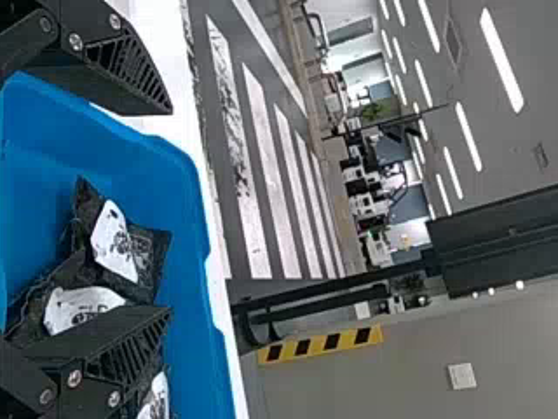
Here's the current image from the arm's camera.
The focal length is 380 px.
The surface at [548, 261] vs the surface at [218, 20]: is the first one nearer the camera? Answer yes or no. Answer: yes
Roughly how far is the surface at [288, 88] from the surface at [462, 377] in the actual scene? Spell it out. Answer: five hundred three centimetres
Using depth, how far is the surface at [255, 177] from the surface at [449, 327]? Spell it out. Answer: one hundred ninety-two centimetres
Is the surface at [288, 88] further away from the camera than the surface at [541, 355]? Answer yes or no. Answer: yes
